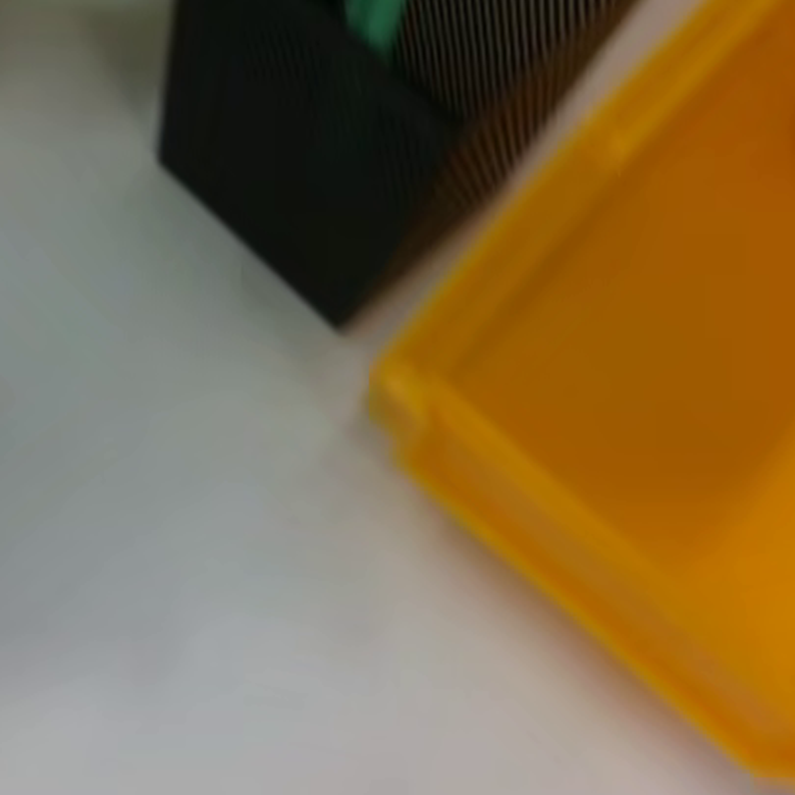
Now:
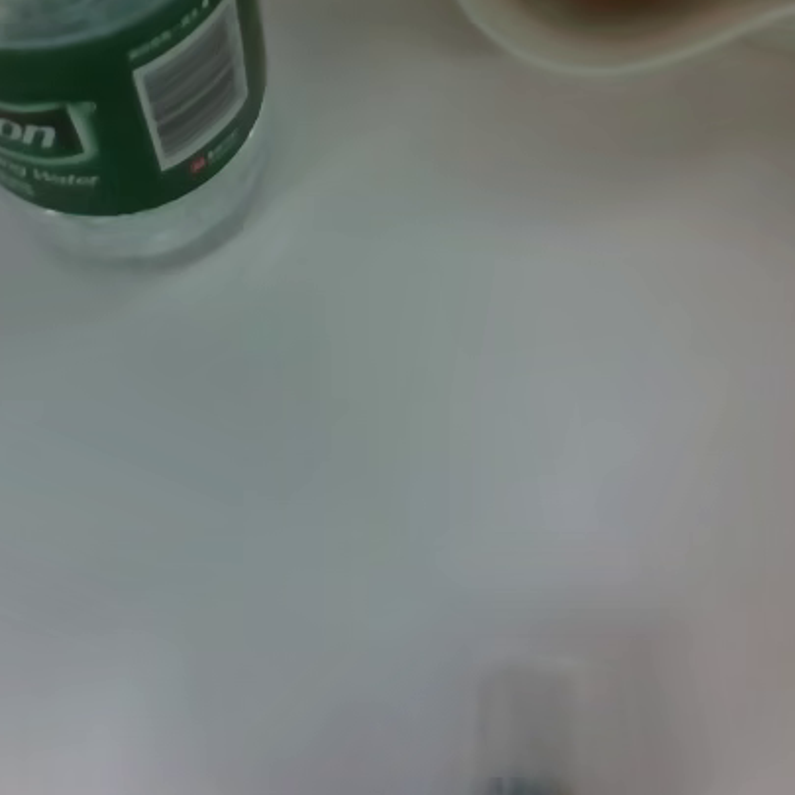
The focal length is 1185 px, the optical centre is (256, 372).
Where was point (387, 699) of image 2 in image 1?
out of view
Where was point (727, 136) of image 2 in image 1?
[5, 53]
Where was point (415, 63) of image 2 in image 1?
out of view
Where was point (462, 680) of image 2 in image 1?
out of view
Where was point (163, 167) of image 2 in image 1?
out of view
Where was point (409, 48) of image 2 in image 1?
out of view
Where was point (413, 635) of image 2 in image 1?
out of view
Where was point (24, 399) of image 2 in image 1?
out of view
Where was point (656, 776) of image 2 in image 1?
out of view
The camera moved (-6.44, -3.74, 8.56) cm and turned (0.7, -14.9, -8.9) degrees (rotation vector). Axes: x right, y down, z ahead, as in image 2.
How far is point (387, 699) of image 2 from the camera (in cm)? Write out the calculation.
Match in image 1: out of view, so can't triangulate
Depth ≈ 21.1 cm
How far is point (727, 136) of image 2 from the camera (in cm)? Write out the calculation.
Match in image 1: (5, 53)
Lens distortion: small
Corrected for the turn = (5, 53) rotated by (-0.7, 14.9, 8.9) degrees = (366, 63)
Parallax in x = 366 − 727 = -361 px
Pixels from centre = 366 − 256 = 110 px
Depth = (focal length × move right − pixels from centre × move ahead) / parallax = (1185 × (-6.44) − 110 × 8.56) / (-361) = (-7631.4 − 941.6) / (-361) = -8573 / (-361) = 23.7 cm
